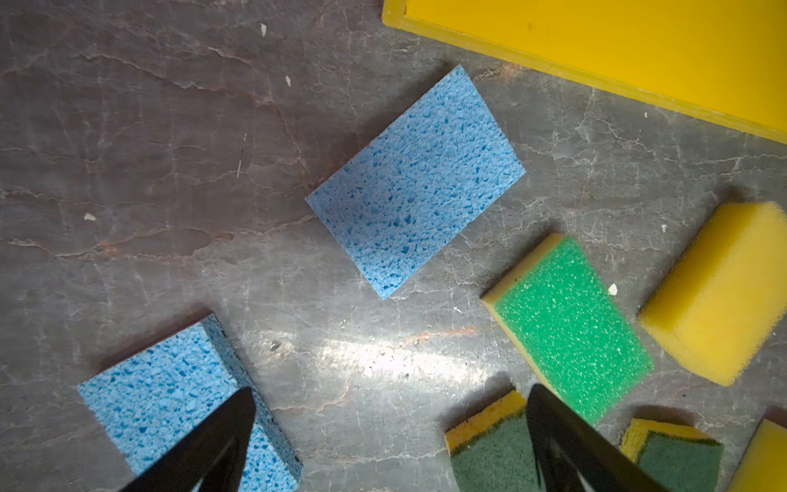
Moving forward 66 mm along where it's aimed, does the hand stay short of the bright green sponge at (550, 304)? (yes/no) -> Yes
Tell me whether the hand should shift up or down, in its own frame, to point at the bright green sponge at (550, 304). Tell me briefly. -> Move down.
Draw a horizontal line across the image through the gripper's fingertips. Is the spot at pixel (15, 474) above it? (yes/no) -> No.
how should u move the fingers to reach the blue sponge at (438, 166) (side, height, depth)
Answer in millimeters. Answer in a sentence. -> That's 30 mm to the right, 51 mm up and 110 mm forward.
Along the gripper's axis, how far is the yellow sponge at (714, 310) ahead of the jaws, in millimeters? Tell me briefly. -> About 89 mm.
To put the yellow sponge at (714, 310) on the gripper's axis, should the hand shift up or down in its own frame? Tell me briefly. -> Shift down.
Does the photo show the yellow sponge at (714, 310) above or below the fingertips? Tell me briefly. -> In the photo, the yellow sponge at (714, 310) is above the fingertips.
